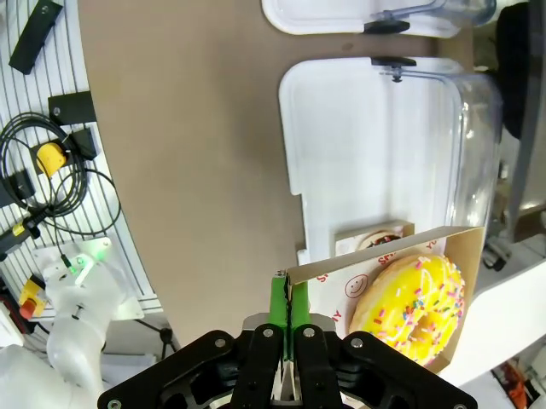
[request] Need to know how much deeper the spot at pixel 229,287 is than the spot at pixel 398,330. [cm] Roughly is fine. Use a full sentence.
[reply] In this image, the spot at pixel 229,287 is behind the spot at pixel 398,330 by roughly 36 cm.
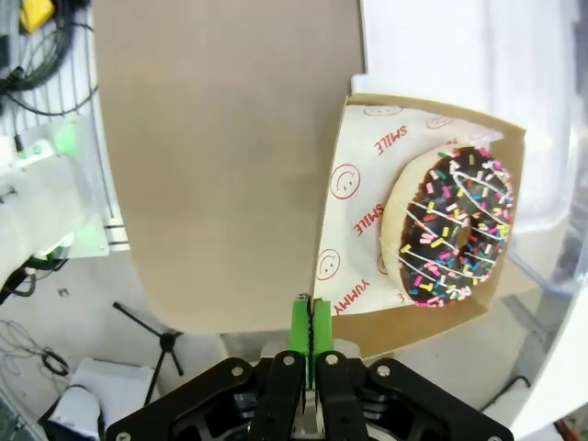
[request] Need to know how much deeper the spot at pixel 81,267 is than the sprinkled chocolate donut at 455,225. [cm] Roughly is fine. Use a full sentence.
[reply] In this image, the spot at pixel 81,267 is behind the sprinkled chocolate donut at 455,225 by roughly 116 cm.
